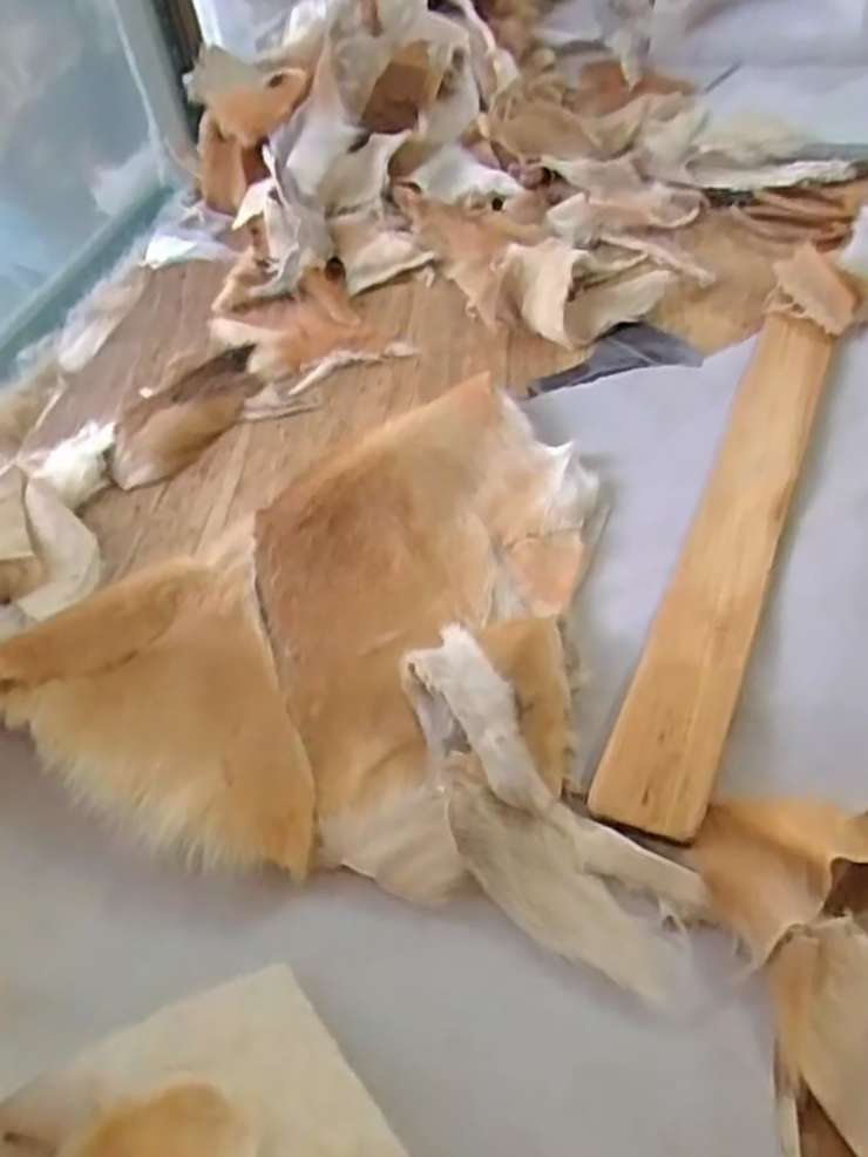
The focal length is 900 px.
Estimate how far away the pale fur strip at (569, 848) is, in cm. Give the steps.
Endpoints: (401, 678), (653, 944)
True size ≈ 17.3 cm
Apparent size = √((653 − 401)² + (944 − 678)²) = 366 px
Depth = focal length × true size / apparent size = 900 × 17.3 / 366 = 42.5 cm
